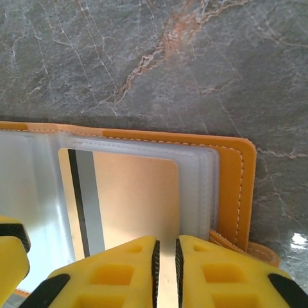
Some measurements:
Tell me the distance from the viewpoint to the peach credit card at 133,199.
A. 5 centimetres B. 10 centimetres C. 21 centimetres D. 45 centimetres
B. 10 centimetres
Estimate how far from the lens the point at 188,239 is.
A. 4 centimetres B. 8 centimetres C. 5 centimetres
B. 8 centimetres
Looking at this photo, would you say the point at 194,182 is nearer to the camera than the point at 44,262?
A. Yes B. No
A. Yes
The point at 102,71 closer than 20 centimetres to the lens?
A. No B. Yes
B. Yes
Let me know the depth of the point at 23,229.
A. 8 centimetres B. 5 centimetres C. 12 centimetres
C. 12 centimetres
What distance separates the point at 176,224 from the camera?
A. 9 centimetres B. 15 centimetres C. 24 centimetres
A. 9 centimetres
